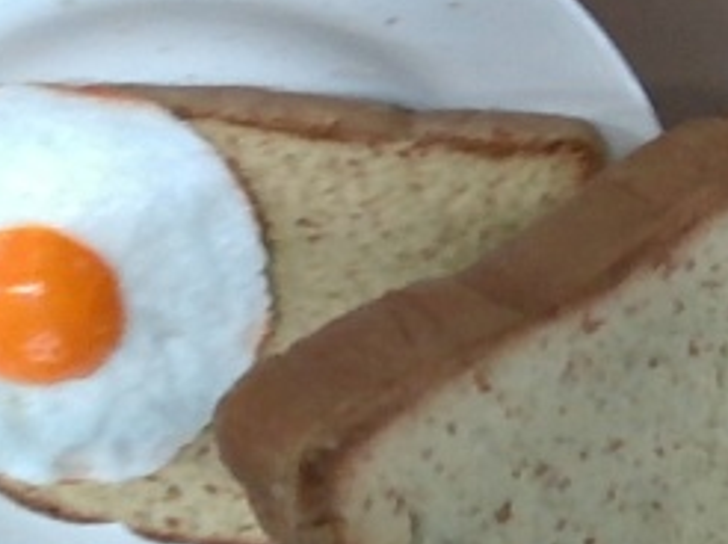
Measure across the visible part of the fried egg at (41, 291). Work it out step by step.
Physical span ≈ 8.5 cm
Edge pixels: (41, 87), (41, 480)
Apparent span = 480 - 87 = 393 px
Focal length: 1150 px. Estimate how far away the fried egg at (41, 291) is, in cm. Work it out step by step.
Distance from the camera = focal length * physical span / apparent span = 1150 * 8.5 / 393 = 24.9 cm
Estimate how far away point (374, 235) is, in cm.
24.4
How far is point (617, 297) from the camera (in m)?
0.166
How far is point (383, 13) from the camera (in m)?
0.241
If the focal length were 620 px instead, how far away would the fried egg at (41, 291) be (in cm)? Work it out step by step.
Distance from the camera = focal length * physical span / apparent span = 620 * 8.5 / 393 = 13.4 cm
